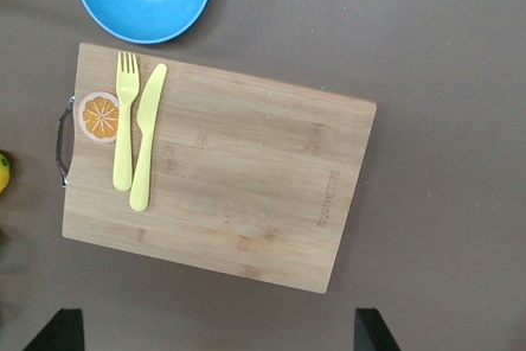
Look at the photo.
Determine whether the orange at 98,107 is narrower than 3 inches. True or false?
Answer:
True.
Work out how far the orange at 98,107 is from the camera's viewpoint. In inches, please. A rough figure will do.
Answer:
20 inches.
